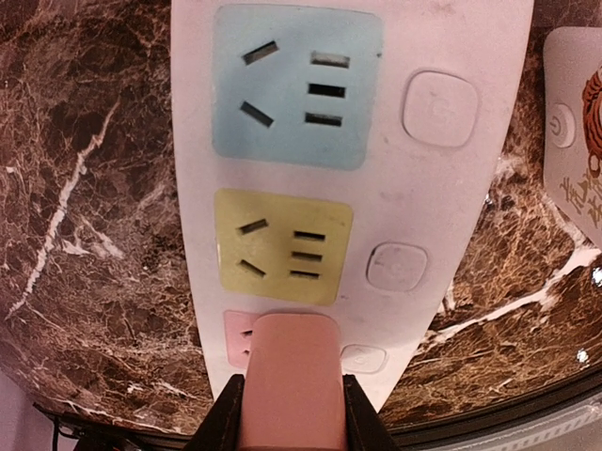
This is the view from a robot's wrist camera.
How much farther from the viewer is pixel (257, 284) than pixel (476, 215)? A rough figure will do. Spell it out.
Answer: Two centimetres.
Distance of pixel (403, 413) from the lens? A rough figure will do. Spell it out.
Answer: Eighteen centimetres.
Give the depth of pixel (229, 167) relative to the camera. A rough figure will do. Spell it out.
Answer: Seven centimetres.
Depth estimate for pixel (166, 420), please. A rough figure will do. Spell it out.
Answer: Twenty-four centimetres.
Give me the direct distance from pixel (166, 420) to pixel (257, 284). A rough figure will do. Spell it out.
Answer: Twenty-four centimetres.
